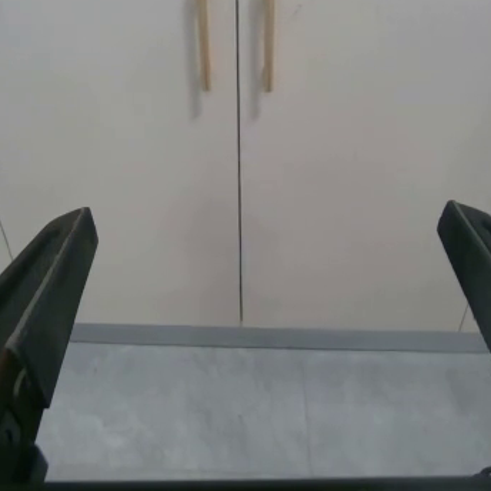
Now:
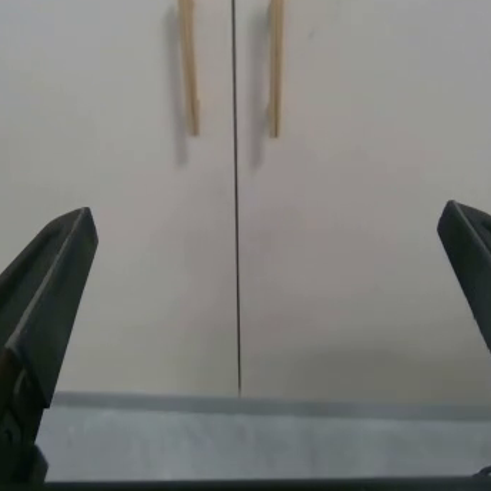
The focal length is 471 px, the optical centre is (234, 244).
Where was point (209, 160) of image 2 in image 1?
[217, 113]
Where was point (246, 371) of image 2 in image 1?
[247, 303]
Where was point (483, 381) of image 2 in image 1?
[447, 310]
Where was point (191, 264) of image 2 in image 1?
[202, 203]
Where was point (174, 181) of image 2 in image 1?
[189, 131]
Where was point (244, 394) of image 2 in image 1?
[245, 324]
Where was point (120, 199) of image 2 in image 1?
[146, 146]
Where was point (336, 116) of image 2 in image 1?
[316, 75]
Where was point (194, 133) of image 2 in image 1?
[206, 89]
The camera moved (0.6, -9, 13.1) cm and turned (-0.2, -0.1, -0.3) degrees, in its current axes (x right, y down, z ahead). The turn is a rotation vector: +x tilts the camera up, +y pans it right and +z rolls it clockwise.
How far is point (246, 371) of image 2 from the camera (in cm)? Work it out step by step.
In image 1: (247, 303)
Lens distortion: small
Without the rotation = (247, 303) rotated by (0.2, 0.1, 0.3) degrees = (248, 301)
Shift in y = 301 - 371 = -70 px
Pixels from centre = 301 - 244 = 57 px
Depth = (focal length * move down - pixels from centre * move ahead) / shift = (471 * (-9) - 57 * 13.1) / (-70) = (-4239 - 746.7) / (-70) = -4985.7 / (-70) = 71.2 cm
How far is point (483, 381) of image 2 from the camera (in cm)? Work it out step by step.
In image 1: (447, 310)
Lens distortion: small
Without the rotation = (447, 310) rotated by (0.2, 0.1, 0.3) degrees = (448, 309)
Shift in y = 309 - 381 = -72 px
Pixels from centre = 309 - 244 = 65 px
Depth = (focal length * move down - pixels from centre * move ahead) / shift = (471 * (-9) - 65 * 13.1) / (-72) = (-4239 - 851.5) / (-72) = -5090.5 / (-72) = 70.7 cm
